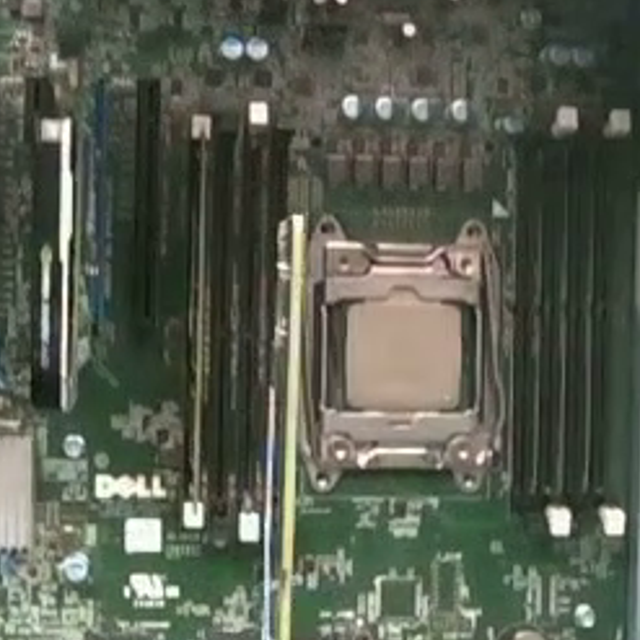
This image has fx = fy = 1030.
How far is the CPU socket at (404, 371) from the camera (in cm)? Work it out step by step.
True size ≈ 8.3 cm
Edges: (404, 244), (404, 467)
Apparent size = 467 - 244 = 223 px
Distance = focal length × true size / apparent size = 1030 × 8.3 / 223 = 38.3 cm
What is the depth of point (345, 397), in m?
0.38
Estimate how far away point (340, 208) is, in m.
0.39
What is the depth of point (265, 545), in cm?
38.3
